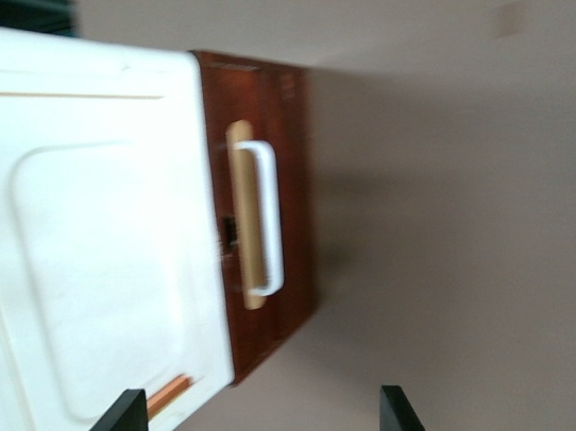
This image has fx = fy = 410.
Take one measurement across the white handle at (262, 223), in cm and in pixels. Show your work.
True size ≈ 17.8 cm
Opposite edges: (254, 141), (269, 294)
Size in the image = √((269 - 254)² + (294 - 141)²) = 154 px
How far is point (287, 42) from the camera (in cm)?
52.4
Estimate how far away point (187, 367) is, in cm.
40.1
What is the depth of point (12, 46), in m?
0.24
